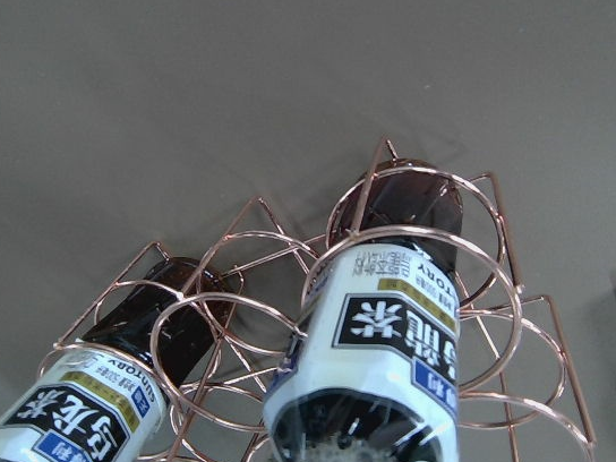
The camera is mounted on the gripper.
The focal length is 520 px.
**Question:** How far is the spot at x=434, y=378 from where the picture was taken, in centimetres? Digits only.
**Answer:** 15.4

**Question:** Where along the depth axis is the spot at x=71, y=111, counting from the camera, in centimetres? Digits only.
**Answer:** 32.1

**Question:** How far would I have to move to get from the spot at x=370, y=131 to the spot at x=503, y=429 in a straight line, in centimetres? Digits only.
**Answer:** 26.3

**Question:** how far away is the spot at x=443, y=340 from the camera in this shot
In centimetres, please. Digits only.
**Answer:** 16.8

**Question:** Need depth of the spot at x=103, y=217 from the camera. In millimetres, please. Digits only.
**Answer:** 360

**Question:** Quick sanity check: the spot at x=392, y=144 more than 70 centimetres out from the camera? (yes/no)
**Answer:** no

